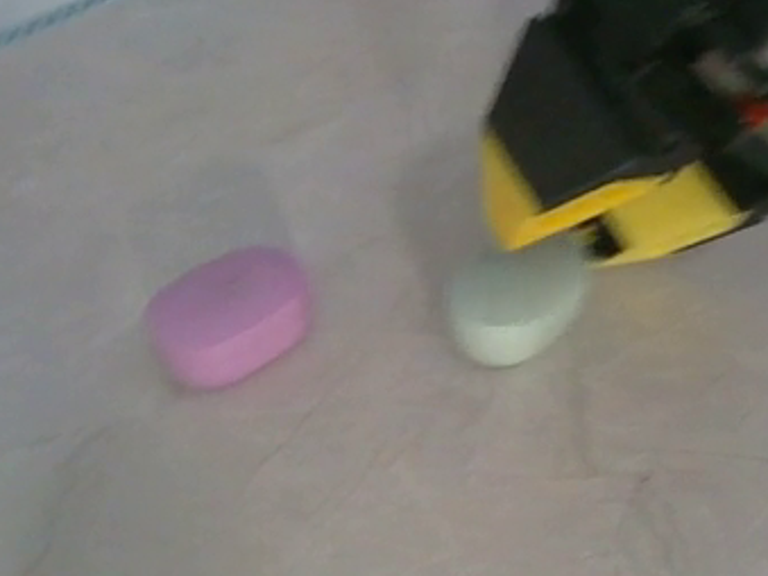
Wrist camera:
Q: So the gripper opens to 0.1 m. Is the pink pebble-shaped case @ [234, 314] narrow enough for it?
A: Yep.
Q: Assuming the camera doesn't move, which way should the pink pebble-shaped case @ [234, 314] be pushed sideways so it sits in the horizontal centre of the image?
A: Right.
